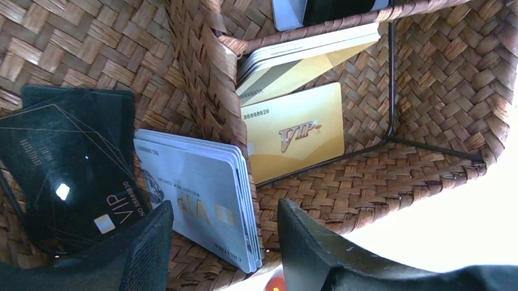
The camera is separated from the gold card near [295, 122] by 20.9 centimeters.
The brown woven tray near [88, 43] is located 11.2 centimeters from the end effector's fingertips.
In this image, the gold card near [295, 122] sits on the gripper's right.
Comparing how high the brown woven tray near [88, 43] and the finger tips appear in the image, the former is higher.
